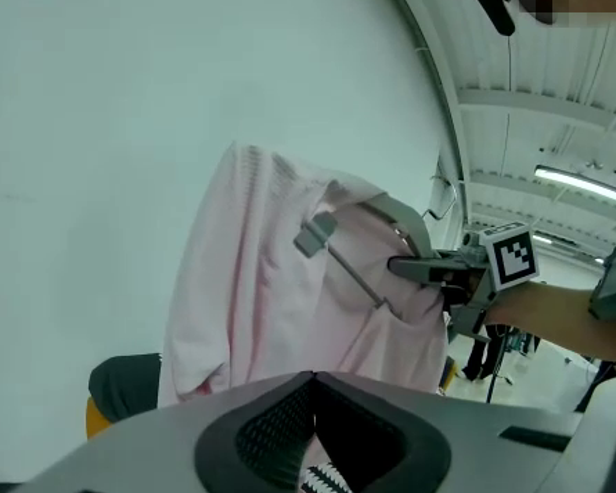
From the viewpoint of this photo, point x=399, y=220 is 27.2 cm away.
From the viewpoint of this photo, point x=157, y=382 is 41.3 cm away.
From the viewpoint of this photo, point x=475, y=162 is 249.0 cm away.
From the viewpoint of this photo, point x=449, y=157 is 226.5 cm away.
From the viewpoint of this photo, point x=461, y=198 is 349.6 cm away.
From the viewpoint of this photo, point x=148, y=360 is 42.9 cm away.
